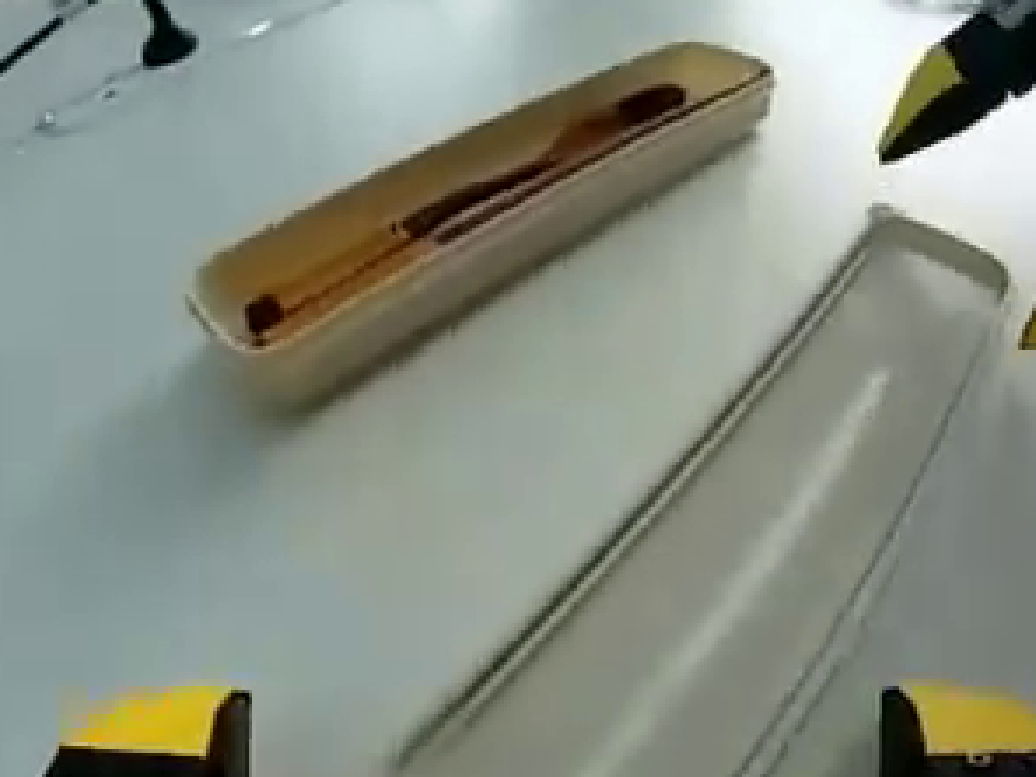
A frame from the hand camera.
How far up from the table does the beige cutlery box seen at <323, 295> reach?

approximately 0.024 m

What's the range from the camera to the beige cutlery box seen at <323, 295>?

approximately 0.197 m

